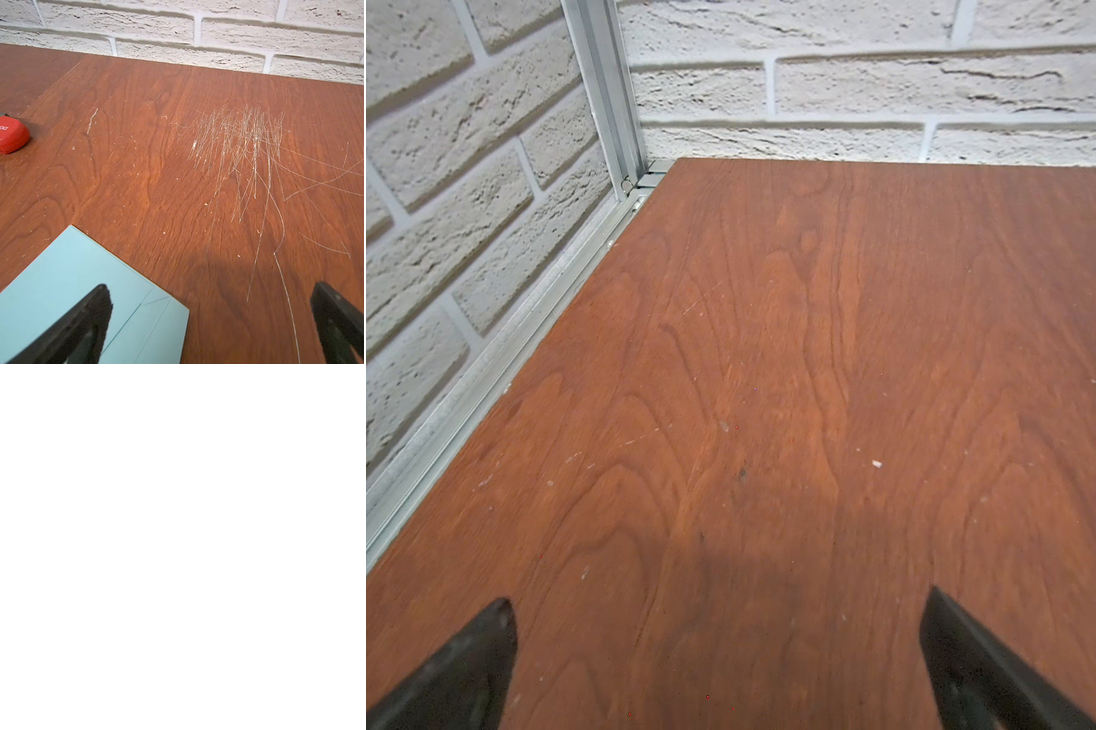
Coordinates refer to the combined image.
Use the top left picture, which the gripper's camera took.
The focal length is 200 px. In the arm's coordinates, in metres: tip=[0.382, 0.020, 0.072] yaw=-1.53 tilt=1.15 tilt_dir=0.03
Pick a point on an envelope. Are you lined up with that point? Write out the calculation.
Envelope: at (58, 283)
Going straight down, the gripper lands at: (206, 316)
Error right in the image: about -0.113 m
Error up in the image: about 0.021 m
Image right, in the arm's axes = (cos(yaw), sin(yaw)) = (cos(-1.53), sin(-1.53)) = (0.041, -0.999)
Image up, in the arm's axes = (-sin(yaw), cos(yaw)) = (0.999, 0.041)
Move = error right * image right + error up * image up = -0.113 * (0.041, -0.999) + 0.021 * (0.999, 0.041) = (0.016, 0.114) m
Target = tip + move = (0.382, 0.020) + (0.016, 0.114) = (0.398, 0.134) m
Length of the move = sqrt(0.016^2 + 0.114^2) = 0.115 m
Lined up (within 0.02 m)? 0.115 >= 0.02, so no
